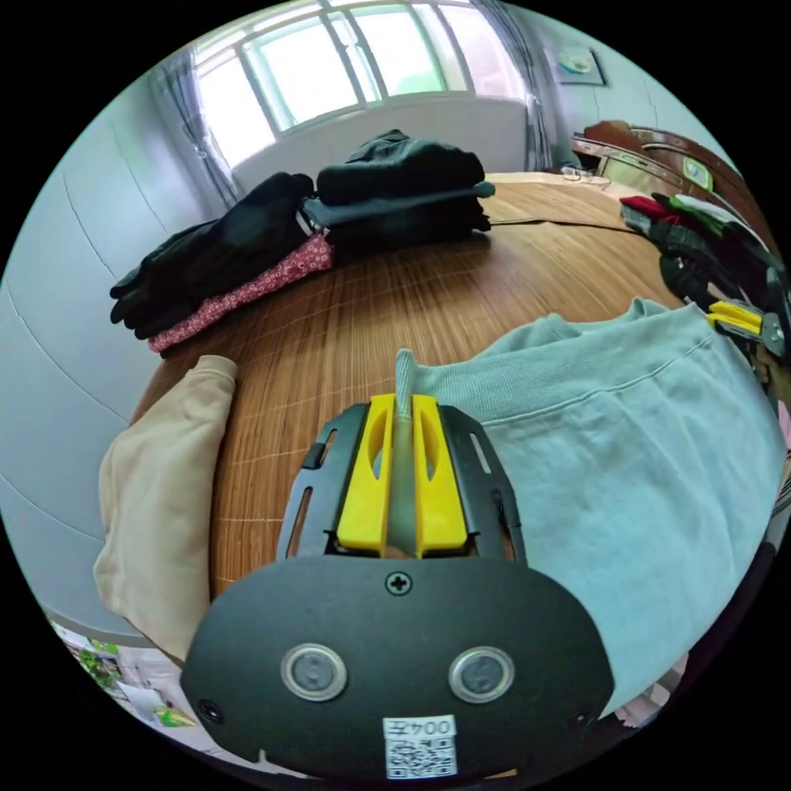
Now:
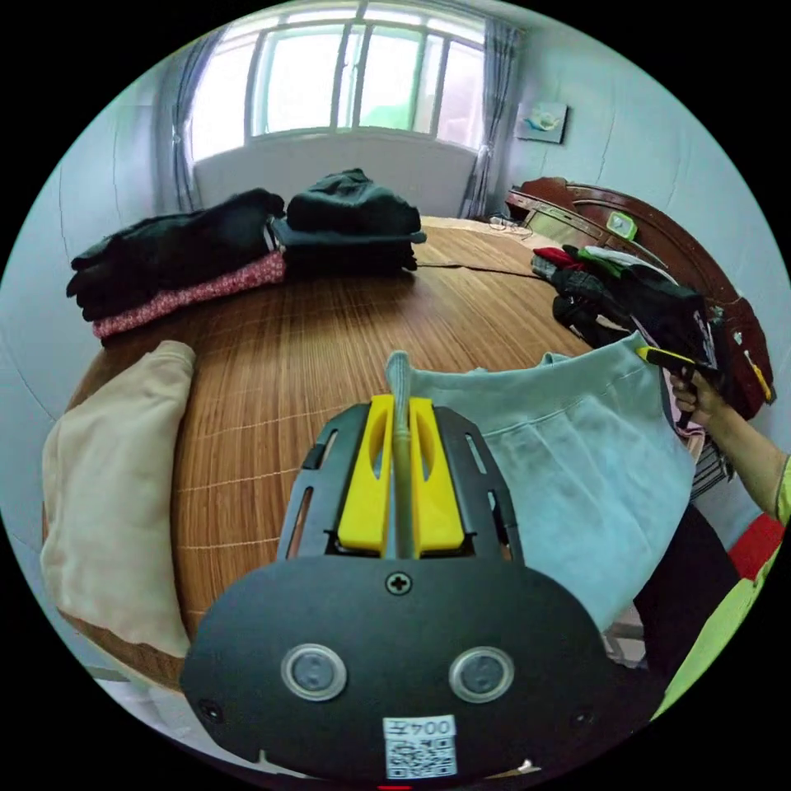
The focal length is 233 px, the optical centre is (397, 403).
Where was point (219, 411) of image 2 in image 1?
[259, 431]
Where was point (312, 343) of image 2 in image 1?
[363, 338]
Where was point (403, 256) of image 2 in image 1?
[471, 216]
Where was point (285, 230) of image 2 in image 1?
[321, 210]
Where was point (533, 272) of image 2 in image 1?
[627, 225]
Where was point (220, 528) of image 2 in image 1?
[253, 566]
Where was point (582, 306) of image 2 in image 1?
[692, 271]
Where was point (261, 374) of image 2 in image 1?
[303, 382]
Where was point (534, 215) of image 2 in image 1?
[607, 162]
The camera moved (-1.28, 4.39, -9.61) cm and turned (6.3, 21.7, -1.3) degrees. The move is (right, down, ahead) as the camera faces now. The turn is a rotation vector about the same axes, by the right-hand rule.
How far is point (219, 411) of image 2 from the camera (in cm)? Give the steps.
In image 1: (259, 431)
Lens distortion: too large to triangulate
Estimated depth ≈ 27.6 cm
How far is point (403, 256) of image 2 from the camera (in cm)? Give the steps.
In image 1: (471, 216)
Lens distortion: too large to triangulate
Estimated depth ≈ 53.3 cm
